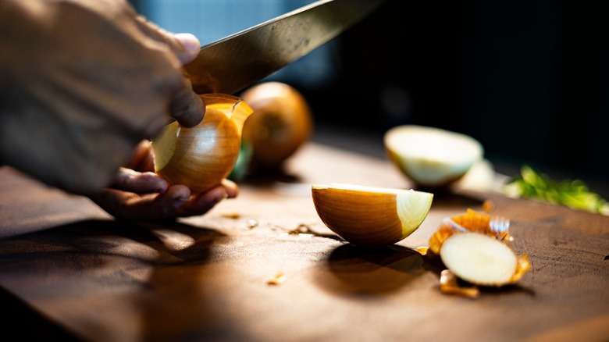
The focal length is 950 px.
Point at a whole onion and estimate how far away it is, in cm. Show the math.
Position in the image: (202, 144)
Endpoints: (166, 180), (245, 102)
Size in pixels = √((245 − 166)² + (180 − 102)²) = 111 px
Actual size ≈ 7.3 cm
Distance = focal length × actual size ÷ size in pixels = 950 × 7.3 ÷ 111 = 62.5 cm
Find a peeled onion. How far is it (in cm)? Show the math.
Position in the image: (371, 211)
Endpoints: (315, 205), (425, 216)
Size in pixels = √((425 − 315)² + (216 − 205)²) = 111 px
Actual size ≈ 6.8 cm
Distance = focal length × actual size ÷ size in pixels = 950 × 6.8 ÷ 111 = 58.2 cm
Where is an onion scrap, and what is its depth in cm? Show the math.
Position in the image: (475, 256)
Endpoints: (431, 236), (526, 271)
Size in pixels = √((526 − 431)² + (271 − 236)²) = 101 px
Actual size ≈ 5.9 cm
Distance = focal length × actual size ÷ size in pixels = 950 × 5.9 ÷ 101 = 55.5 cm
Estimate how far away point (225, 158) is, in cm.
62.5
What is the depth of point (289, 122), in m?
0.850
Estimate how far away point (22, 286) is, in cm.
52.5
